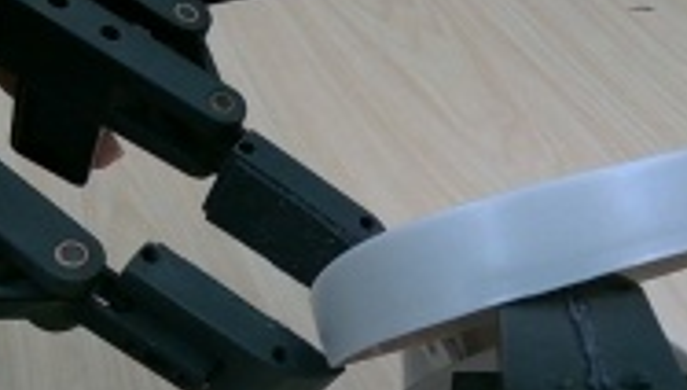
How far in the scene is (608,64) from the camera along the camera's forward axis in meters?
0.422

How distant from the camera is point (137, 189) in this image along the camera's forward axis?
14.59 inches

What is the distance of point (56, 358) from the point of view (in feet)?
0.991

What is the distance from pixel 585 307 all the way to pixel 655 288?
0.749 feet

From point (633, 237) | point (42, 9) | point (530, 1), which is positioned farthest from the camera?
point (530, 1)

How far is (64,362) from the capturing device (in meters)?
0.300

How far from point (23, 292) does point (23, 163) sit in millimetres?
273

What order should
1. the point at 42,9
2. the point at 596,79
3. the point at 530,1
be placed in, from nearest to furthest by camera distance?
the point at 42,9 < the point at 596,79 < the point at 530,1

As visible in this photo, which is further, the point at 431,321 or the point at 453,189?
the point at 453,189

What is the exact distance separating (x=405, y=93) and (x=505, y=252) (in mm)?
326

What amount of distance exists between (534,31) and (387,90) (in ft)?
0.330

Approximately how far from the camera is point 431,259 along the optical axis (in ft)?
0.310

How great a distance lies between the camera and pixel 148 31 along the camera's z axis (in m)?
0.179

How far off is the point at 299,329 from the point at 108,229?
0.331 ft

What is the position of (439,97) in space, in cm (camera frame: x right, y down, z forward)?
(4.9, -4.9, 40.9)

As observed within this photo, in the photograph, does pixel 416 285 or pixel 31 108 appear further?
pixel 31 108

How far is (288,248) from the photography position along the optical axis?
0.169 meters

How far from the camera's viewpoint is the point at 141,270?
13.4cm

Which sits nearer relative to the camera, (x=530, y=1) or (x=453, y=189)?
(x=453, y=189)

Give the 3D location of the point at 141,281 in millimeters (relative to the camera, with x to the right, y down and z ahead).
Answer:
(-31, 14, 134)

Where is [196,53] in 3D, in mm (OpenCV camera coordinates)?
(-30, -29, 182)

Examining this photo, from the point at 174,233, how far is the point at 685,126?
0.795 ft

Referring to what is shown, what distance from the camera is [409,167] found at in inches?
14.48
